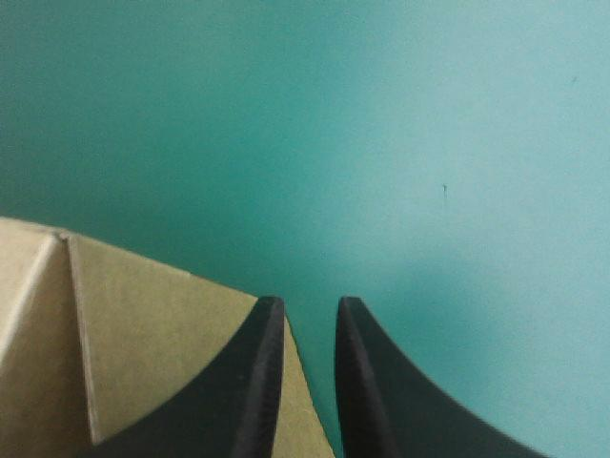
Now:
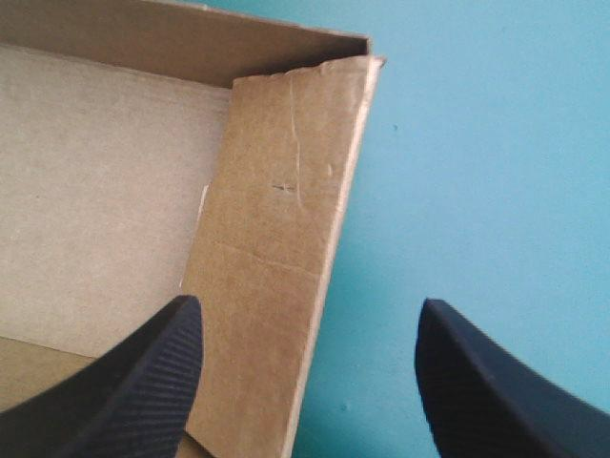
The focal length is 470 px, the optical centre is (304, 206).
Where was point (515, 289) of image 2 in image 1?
[579, 386]
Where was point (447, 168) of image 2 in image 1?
[500, 237]
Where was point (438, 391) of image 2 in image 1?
on the gripper
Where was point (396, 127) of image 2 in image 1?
[442, 189]
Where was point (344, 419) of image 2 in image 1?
out of view
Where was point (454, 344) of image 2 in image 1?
on the gripper
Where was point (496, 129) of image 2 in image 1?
[561, 196]
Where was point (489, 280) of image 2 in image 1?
[547, 371]
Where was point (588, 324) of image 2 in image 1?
out of view
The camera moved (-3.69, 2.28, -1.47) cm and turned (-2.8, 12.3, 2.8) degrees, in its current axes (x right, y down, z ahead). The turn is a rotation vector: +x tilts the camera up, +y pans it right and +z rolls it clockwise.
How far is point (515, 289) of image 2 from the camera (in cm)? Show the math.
Match in image 1: (579, 386)
Lens distortion: small
Corrected for the turn = (579, 386) rotated by (2.8, -12.3, -2.8) degrees = (461, 335)
Disparity in x = 461 - 515 = -54 px
Pixels from centre = 461 - 304 = 157 px
Depth = (focal length * move right - pixels from centre * move ahead) / disparity = (470 * (-3.69) - 157 * (-1.47)) / (-54) = (-1734.3 - (-230.79)) / (-54) = -1503.51 / (-54) = 27.8 cm
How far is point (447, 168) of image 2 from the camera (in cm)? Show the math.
Match in image 1: (500, 237)
Lens distortion: small
Corrected for the turn = (500, 237) rotated by (2.8, -12.3, -2.8) degrees = (390, 206)
Disparity in x = 390 - 447 = -57 px
Pixels from centre = 390 - 304 = 86 px
Depth = (focal length * move right - pixels from centre * move ahead) / disparity = (470 * (-3.69) - 86 * (-1.47)) / (-57) = (-1734.3 - (-126.42)) / (-57) = -1607.88 / (-57) = 28.2 cm
